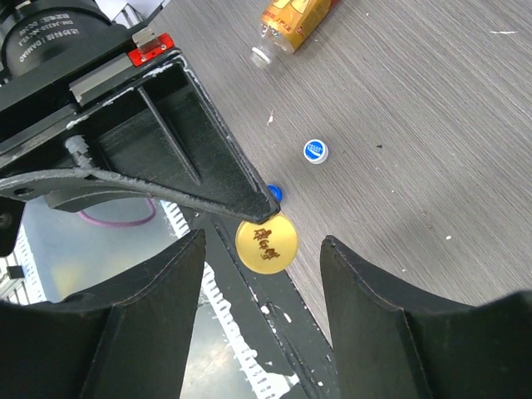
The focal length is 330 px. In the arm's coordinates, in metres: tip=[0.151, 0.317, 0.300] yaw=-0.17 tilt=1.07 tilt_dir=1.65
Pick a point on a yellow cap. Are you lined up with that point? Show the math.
Yellow cap: pixel (267, 245)
Going straight down, the gripper lands at: (261, 238)
Offset right in the image ≈ 0.002 m
Offset up in the image ≈ -0.003 m
Image right, in the arm's axes = (cos(yaw), sin(yaw)) = (cos(-0.17), sin(-0.17)) = (0.986, -0.169)
Image up, in the arm's axes = (-sin(yaw), cos(yaw)) = (0.169, 0.986)
Move = offset right × image right + offset up × image up = 0.002 × (0.986, -0.169) + (-0.003) × (0.169, 0.986) = (0.001, -0.003) m
New position = tip + move = (0.151, 0.317) + (0.001, -0.003) = (0.152, 0.314) m
Length of the move = √(0.001² + (-0.003)²) = 0.003 m
Lined up (within 0.02 m)? 0.003 < 0.02, so yes
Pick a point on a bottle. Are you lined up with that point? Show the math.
Bottle: pixel (288, 21)
Going straight down, the gripper lands at: (261, 238)
Offset right in the image ≈ -0.066 m, ignoring height (the point only appears right of the landing spot because of the viewpoint)
Offset up in the image ≈ 0.278 m
Image right, in the arm's axes = (cos(yaw), sin(yaw)) = (cos(-0.17), sin(-0.17)) = (0.986, -0.169)
Image up, in the arm's axes = (-sin(yaw), cos(yaw)) = (0.169, 0.986)
Move = offset right × image right + offset up × image up = -0.066 × (0.986, -0.169) + 0.278 × (0.169, 0.986) = (-0.018, 0.285) m
New position = tip + move = (0.151, 0.317) + (-0.018, 0.285) = (0.133, 0.602) m
Length of the move = √((-0.018)² + 0.285²) = 0.286 m
Lined up (within 0.02 m)? 0.286 ≥ 0.02, so no
